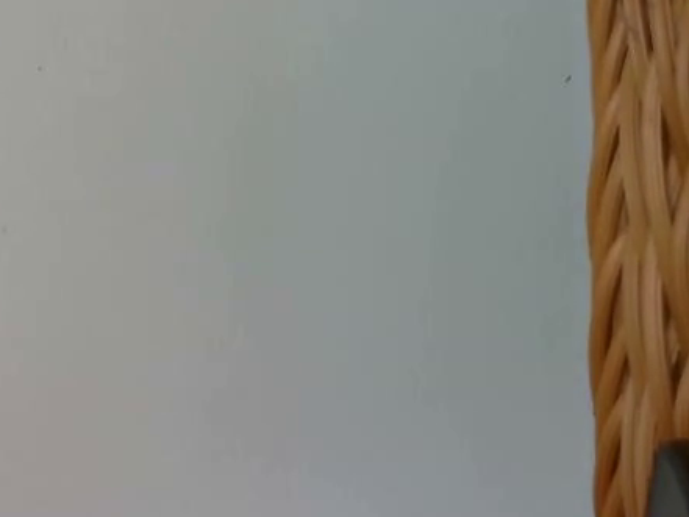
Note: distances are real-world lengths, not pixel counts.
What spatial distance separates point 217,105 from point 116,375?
0.08 metres

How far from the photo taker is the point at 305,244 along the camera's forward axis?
0.28 meters

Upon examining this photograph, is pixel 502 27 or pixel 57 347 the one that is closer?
pixel 57 347

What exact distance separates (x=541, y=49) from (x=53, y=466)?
0.654ft

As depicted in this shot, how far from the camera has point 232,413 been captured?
10.72 inches

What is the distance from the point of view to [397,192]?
0.29 m

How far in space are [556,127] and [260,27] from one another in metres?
0.11

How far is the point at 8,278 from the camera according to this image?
9.84 inches

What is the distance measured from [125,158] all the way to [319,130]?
0.06m

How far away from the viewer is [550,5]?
0.32 meters

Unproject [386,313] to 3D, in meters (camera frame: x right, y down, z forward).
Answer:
(0.013, 0.017, 0.294)

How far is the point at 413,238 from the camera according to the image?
0.977 feet

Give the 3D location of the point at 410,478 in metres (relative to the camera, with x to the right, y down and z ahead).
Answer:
(0.020, 0.067, 0.294)

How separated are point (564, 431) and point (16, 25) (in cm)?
20.8

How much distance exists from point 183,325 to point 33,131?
0.06 meters

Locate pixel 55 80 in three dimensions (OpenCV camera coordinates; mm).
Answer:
(-75, -47, 255)

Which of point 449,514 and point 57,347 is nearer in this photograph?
point 57,347

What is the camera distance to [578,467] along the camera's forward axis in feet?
1.05

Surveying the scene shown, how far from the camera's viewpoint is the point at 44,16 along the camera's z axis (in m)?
0.26

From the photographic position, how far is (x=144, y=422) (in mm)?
263
